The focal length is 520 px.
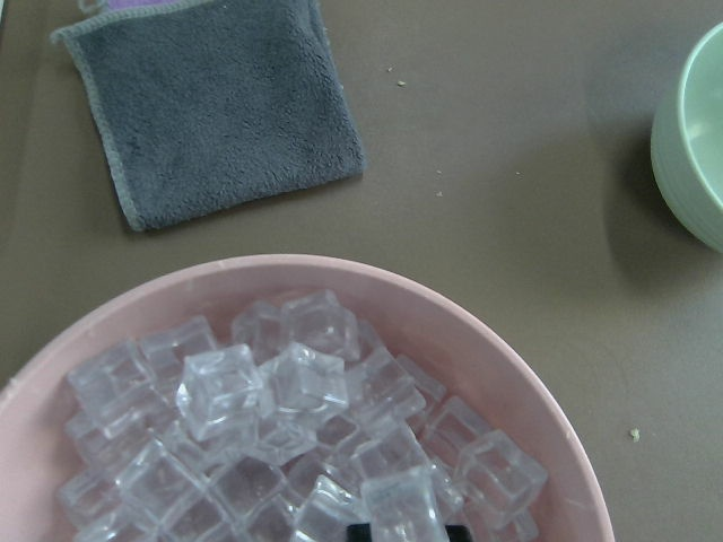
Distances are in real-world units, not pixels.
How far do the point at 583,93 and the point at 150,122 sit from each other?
9.57 inches

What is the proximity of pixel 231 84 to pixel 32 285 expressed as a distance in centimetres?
14.0

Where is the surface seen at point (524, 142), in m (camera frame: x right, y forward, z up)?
(0.092, 0.297, 0.072)

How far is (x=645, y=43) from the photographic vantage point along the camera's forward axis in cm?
32.0

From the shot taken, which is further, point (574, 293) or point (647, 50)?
point (647, 50)

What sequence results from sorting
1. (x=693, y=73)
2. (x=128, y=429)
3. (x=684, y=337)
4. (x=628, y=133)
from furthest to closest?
(x=628, y=133) > (x=684, y=337) > (x=693, y=73) > (x=128, y=429)

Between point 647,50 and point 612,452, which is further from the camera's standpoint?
point 647,50

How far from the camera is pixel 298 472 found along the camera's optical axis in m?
0.192

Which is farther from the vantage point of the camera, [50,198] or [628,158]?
[628,158]

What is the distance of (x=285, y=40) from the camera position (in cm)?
27.8

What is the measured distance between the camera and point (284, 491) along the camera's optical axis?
0.191m

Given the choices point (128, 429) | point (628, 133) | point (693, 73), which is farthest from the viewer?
point (628, 133)

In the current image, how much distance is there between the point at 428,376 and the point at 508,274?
98 mm

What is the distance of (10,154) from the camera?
263mm

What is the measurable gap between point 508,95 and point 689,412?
199 mm

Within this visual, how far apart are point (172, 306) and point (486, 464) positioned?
0.397 ft

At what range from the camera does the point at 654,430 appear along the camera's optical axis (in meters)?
0.269

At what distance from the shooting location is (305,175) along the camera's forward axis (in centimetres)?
26.5

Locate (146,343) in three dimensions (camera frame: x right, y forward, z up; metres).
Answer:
(-0.075, 0.180, -0.026)

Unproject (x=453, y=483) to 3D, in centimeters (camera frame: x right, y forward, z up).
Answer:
(3.3, 19.0, -7.8)

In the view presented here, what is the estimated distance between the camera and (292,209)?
27.4 centimetres

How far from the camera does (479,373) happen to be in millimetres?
184

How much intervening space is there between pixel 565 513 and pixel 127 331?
15.6 centimetres
